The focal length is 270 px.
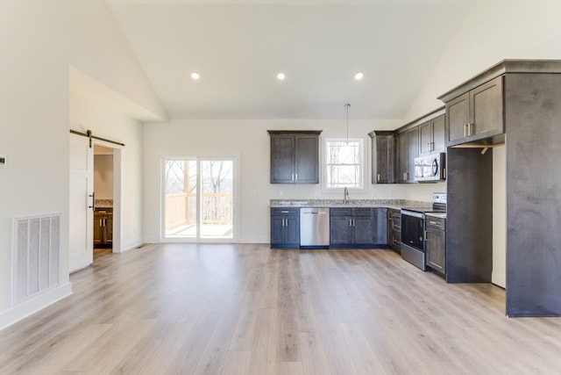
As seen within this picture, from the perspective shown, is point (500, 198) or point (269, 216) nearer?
point (500, 198)

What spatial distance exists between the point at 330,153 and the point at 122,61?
4.40 meters

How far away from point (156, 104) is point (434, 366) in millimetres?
6004

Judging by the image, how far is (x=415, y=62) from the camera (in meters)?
4.89

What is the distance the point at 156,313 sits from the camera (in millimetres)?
2803

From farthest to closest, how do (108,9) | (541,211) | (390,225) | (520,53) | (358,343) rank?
(390,225), (108,9), (520,53), (541,211), (358,343)

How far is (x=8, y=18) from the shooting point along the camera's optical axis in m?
2.62

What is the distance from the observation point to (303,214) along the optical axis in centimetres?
577

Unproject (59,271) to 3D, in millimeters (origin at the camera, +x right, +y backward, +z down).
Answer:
(-2576, -3186, 979)

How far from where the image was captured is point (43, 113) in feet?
9.79

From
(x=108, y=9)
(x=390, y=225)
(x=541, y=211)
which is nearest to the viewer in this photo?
(x=541, y=211)

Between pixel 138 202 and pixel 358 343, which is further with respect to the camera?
pixel 138 202

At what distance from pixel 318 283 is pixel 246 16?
405 centimetres

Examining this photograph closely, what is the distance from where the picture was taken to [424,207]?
5281 mm

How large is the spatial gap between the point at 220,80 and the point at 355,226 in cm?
398

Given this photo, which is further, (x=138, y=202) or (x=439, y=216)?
(x=138, y=202)

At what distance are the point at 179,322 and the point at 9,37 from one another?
3178 millimetres

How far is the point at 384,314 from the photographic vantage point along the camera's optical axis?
2783mm

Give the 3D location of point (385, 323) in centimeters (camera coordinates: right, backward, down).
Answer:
(100, -260, 129)

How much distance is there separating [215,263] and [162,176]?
9.23ft

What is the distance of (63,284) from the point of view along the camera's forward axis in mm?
3240

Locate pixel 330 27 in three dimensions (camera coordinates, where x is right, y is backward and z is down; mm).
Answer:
(776, -4289, -2500)

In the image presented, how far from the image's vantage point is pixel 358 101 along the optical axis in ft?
19.0
